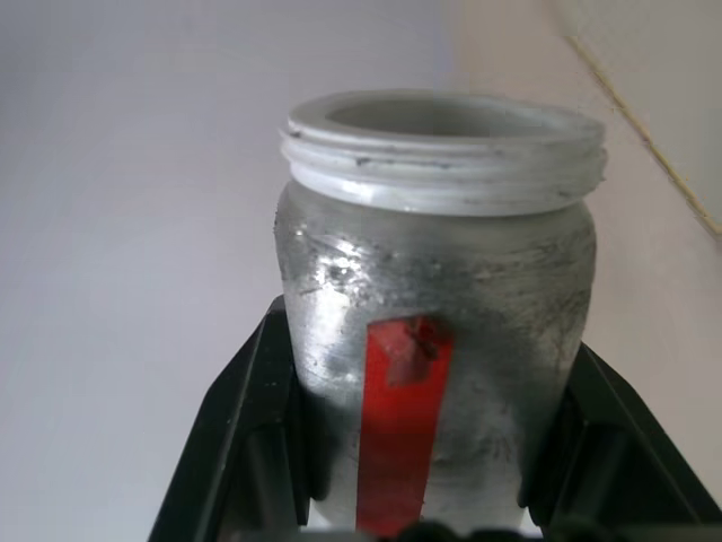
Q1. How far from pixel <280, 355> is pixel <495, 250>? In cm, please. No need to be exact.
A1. 4 centimetres.

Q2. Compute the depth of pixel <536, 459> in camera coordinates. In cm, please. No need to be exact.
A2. 7 centimetres.

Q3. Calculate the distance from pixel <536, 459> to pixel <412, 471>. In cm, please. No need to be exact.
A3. 2 centimetres.

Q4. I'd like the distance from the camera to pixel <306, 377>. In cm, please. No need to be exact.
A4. 6 centimetres.

